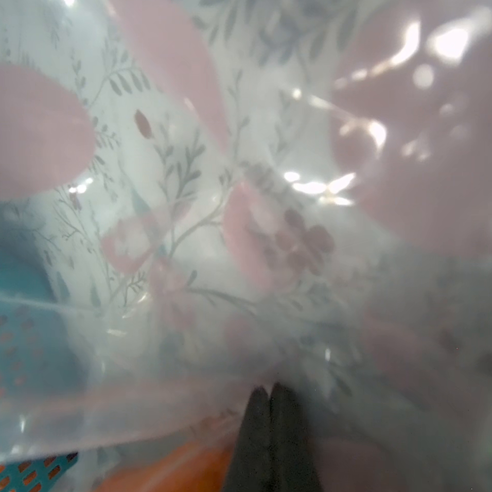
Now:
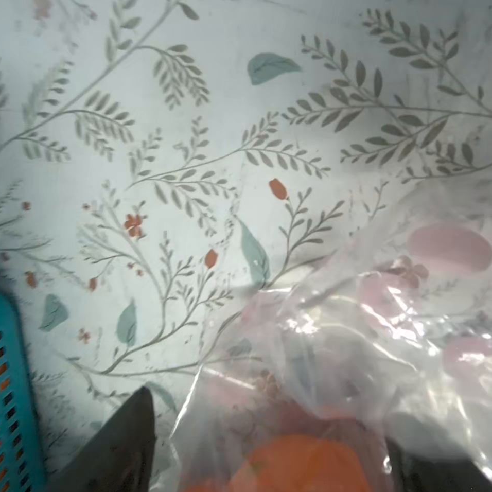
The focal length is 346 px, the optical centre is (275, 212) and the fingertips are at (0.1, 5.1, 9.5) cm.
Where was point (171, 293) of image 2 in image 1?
[109, 273]
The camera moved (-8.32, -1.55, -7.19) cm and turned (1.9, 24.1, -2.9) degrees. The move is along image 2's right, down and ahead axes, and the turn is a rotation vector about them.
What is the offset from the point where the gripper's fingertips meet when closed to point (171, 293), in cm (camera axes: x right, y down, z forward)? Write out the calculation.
Match in image 1: (109, 273)
Lens distortion: small
Without the rotation = (109, 273) rotated by (-1.9, -24.1, 2.9) degrees = (-141, 295)
Disparity in x = -141 − 171 = -312 px
Pixels from centre = -141 − 275 = -416 px
Depth = (focal length × move right − pixels from centre × move ahead) / disparity = (346 × (-8.32) − (-416) × (-7.19)) / (-312) = (-2878.72 − 2991.04) / (-312) = -5869.76 / (-312) = 18.8 cm
Right of the camera ≈ -5.6 cm
Down from the camera ≈ 4.1 cm
Offset = (right, down, depth) − fingertips = (-5.6, 4.1, 18.8) − (0.1, 5.1, 9.5) = (-5.7, -1.0, 9.3) cm
Between the fingers? no
